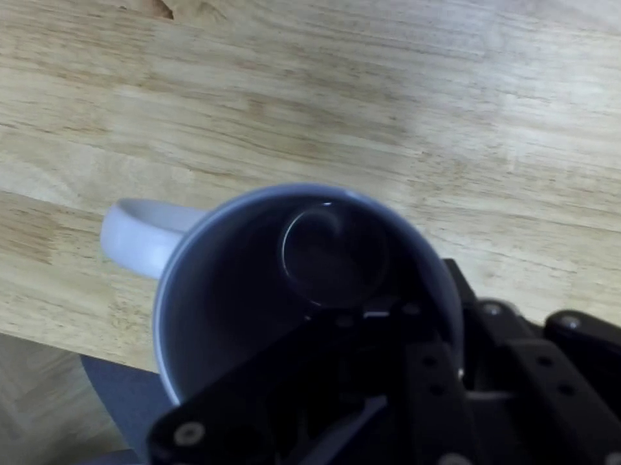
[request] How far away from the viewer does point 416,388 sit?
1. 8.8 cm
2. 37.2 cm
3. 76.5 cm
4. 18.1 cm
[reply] 1
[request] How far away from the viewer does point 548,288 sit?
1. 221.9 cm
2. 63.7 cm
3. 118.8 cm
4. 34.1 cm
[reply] 4
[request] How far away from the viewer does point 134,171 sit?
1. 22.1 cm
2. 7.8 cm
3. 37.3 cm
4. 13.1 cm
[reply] 3
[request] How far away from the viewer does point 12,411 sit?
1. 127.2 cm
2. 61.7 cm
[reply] 1
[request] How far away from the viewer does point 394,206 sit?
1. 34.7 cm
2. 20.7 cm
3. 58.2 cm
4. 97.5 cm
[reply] 1
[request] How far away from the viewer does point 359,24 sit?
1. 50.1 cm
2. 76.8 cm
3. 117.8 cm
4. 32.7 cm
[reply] 4
